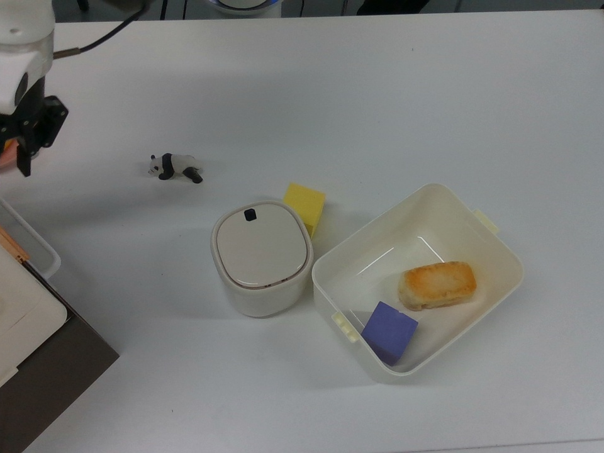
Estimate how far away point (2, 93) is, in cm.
49.8
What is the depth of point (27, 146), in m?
0.660
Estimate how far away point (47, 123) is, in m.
0.666
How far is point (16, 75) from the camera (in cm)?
50.8
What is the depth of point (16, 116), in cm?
57.8
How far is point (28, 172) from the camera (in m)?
0.698
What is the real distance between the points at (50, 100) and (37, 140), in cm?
5.4
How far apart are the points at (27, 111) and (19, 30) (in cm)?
10.6
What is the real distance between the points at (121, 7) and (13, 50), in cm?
11.5
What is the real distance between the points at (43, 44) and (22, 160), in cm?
20.7
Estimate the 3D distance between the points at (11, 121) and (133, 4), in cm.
17.6
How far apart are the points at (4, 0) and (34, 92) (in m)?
0.117
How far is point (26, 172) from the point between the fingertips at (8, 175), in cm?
2.1
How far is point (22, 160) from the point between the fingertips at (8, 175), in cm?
2.6
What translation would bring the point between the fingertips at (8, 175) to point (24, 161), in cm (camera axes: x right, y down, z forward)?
2.3, -1.6, -0.8
